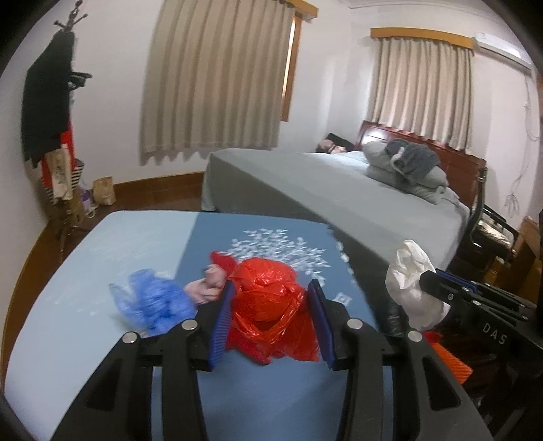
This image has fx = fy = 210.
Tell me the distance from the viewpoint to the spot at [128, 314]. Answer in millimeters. about 173 mm
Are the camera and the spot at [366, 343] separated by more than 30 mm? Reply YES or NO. YES
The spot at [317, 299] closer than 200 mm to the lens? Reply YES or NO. YES
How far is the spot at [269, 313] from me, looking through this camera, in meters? about 0.113 m
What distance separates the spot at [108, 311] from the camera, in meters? about 0.213 m
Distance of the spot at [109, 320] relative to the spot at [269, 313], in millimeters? about 249 mm
